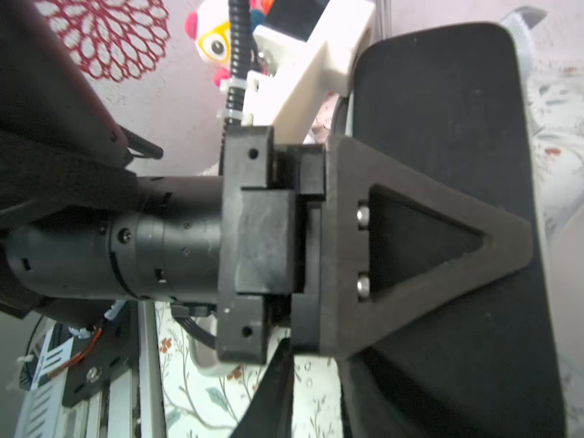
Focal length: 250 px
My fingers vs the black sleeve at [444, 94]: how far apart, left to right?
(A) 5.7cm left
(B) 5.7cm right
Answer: (B)
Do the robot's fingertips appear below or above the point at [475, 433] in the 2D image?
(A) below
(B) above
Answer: (B)
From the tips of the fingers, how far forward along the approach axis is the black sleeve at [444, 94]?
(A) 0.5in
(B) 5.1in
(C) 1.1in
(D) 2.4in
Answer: (D)
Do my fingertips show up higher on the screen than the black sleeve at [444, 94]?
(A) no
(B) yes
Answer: (A)
